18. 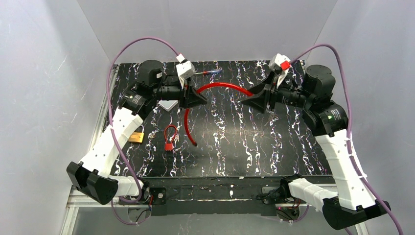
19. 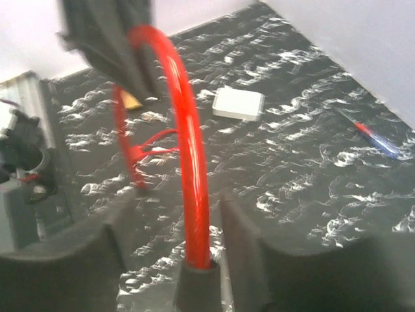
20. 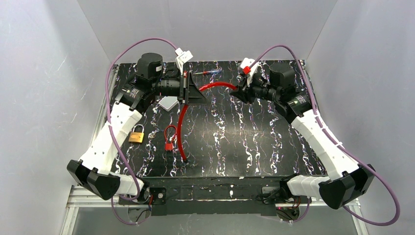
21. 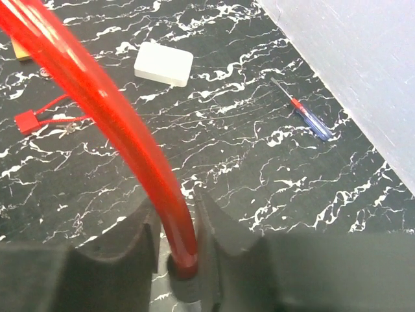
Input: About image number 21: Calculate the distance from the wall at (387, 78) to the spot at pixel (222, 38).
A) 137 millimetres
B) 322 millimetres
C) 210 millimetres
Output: B)
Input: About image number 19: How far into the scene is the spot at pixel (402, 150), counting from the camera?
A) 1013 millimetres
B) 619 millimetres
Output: B)
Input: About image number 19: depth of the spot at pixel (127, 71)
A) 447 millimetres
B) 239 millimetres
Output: B)
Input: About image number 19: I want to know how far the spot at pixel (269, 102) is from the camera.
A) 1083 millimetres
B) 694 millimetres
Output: B)
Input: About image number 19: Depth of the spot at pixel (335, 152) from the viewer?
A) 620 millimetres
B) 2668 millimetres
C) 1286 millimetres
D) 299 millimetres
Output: A)
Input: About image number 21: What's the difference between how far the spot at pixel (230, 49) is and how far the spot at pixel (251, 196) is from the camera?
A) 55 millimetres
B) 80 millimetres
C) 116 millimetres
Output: C)
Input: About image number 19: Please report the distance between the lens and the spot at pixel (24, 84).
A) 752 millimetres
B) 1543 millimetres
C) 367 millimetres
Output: A)
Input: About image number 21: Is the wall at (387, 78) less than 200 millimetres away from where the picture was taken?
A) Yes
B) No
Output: B)
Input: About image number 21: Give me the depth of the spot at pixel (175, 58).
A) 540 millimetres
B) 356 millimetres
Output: A)
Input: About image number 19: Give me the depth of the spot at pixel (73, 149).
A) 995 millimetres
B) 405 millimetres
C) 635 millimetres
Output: C)
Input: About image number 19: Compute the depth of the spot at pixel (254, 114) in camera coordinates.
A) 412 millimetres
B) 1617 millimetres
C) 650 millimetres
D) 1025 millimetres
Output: C)
